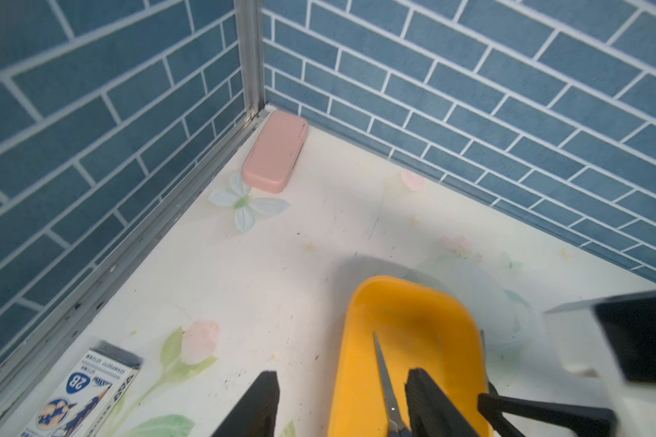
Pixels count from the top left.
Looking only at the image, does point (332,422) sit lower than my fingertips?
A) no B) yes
B) yes
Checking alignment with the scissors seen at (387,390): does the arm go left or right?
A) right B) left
A) right
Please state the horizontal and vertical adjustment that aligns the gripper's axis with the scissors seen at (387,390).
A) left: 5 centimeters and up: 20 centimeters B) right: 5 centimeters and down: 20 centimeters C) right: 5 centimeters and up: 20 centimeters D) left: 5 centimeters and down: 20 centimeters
B) right: 5 centimeters and down: 20 centimeters
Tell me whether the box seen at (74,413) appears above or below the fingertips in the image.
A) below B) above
A) below
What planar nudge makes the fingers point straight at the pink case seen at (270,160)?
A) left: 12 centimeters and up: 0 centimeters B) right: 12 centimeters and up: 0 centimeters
A) left: 12 centimeters and up: 0 centimeters
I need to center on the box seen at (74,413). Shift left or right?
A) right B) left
B) left
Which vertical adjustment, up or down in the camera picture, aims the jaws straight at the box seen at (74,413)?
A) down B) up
A) down
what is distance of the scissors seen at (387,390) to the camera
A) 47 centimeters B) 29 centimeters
B) 29 centimeters
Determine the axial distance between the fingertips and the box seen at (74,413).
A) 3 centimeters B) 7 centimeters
B) 7 centimeters
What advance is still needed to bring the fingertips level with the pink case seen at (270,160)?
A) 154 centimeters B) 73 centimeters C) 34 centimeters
C) 34 centimeters
